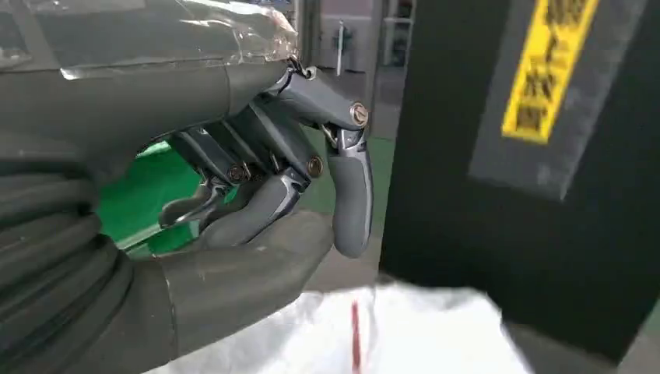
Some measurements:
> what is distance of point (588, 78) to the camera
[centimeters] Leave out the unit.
15.3
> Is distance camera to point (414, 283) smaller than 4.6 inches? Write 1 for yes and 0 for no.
0
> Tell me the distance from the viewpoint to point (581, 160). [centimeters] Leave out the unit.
16.5
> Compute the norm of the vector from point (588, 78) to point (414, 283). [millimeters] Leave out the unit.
160
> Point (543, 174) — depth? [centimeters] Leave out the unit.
17.6
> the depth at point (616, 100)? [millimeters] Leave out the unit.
151
